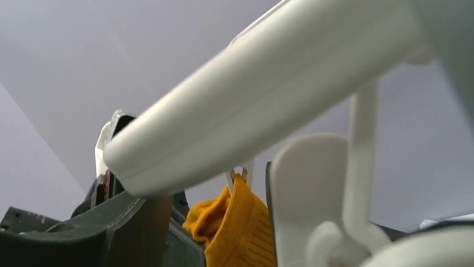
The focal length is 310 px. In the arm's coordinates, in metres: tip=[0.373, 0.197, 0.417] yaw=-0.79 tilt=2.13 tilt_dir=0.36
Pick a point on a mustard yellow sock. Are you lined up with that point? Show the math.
Mustard yellow sock: at (230, 224)
Spot straight below the gripper: (237, 188)
Offset right in the image ≈ -0.012 m
Offset up in the image ≈ -0.005 m
Image right, in the arm's axes = (cos(yaw), sin(yaw)) = (cos(-0.79), sin(-0.79)) = (0.704, -0.710)
Image up, in the arm's axes = (-sin(yaw), cos(yaw)) = (0.710, 0.704)
Move = offset right × image right + offset up × image up = -0.012 × (0.704, -0.710) + (-0.005) × (0.710, 0.704) = (-0.012, 0.005) m
New position = tip + move = (0.373, 0.197) + (-0.012, 0.005) = (0.361, 0.202) m
Distance to move = √((-0.012)² + 0.005²) = 0.013 m
Lined up (within 0.02 m)? 0.013 < 0.02, so yes
